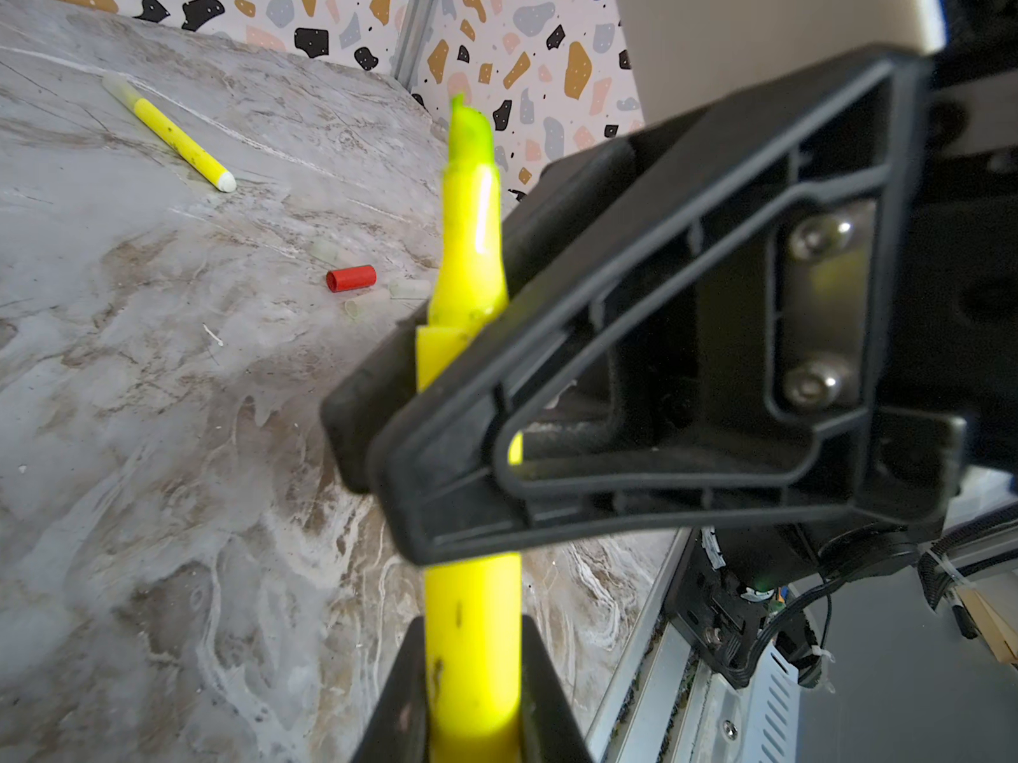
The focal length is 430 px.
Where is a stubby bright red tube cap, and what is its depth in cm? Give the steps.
Position in the image: (343, 279)
Opposite edges: (326, 282), (376, 274)
Apparent span = √((376 − 326)² + (282 − 274)²) = 51 px
Physical span ≈ 4.0 cm
Depth = focal length × physical span / apparent span = 430 × 4.0 / 51 = 33.7 cm
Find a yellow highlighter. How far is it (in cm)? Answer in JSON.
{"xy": [123, 91], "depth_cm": 35.2}
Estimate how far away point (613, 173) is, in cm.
8.8
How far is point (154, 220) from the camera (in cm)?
30.1
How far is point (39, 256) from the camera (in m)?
0.247
